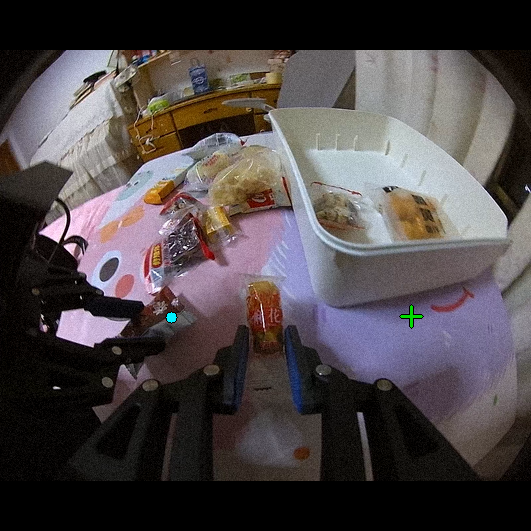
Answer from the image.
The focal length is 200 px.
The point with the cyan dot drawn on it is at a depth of 14.8 centimeters.
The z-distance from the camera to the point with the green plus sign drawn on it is 14.8 centimeters.
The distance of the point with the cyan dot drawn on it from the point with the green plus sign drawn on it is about 20.7 centimeters.
